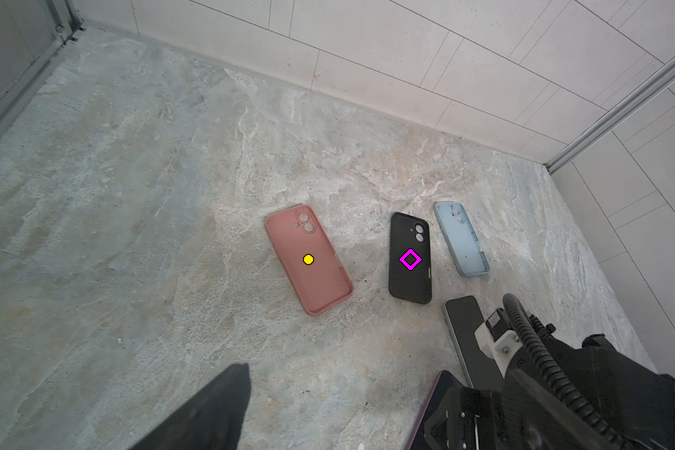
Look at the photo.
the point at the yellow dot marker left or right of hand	left
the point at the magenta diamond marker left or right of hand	right
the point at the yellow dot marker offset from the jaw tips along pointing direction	27 cm
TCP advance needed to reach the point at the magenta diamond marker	32 cm
